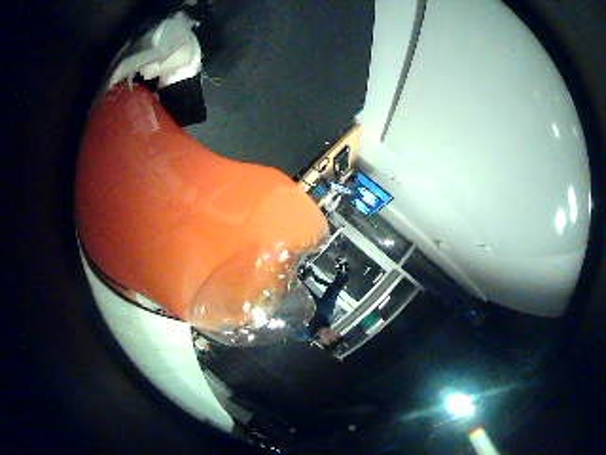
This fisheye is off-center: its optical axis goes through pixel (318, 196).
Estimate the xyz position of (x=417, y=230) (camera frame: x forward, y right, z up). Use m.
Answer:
(1.479, 1.021, -0.415)

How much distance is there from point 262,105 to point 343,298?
7.758ft

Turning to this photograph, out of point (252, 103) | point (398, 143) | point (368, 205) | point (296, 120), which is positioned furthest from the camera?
point (368, 205)

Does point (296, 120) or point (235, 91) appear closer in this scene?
point (235, 91)

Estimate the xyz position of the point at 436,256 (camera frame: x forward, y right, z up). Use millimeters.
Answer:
(1561, 1452, -844)

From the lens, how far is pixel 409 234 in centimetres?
167.0

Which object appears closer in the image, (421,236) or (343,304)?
(421,236)

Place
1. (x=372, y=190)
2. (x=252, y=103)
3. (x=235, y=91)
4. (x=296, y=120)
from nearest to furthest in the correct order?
(x=235, y=91)
(x=252, y=103)
(x=296, y=120)
(x=372, y=190)

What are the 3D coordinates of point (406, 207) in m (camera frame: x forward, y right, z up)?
(1.301, 0.751, -0.129)

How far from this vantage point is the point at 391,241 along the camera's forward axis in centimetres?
197.8

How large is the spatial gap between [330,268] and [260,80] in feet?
7.474

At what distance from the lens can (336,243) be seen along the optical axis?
82.95 inches

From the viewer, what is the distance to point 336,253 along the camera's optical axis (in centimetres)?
209.1

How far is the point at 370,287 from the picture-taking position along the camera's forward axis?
1905 mm

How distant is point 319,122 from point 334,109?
0.088 m

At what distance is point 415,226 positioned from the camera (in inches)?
57.33

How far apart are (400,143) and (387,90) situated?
31.6 centimetres

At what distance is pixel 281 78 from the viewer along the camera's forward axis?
0.273 m

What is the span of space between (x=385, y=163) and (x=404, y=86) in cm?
60.1

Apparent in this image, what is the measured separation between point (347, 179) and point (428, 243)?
127.1 cm

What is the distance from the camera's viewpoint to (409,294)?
167.3cm

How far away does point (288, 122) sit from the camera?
1.288 feet

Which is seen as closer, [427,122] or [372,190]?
[427,122]
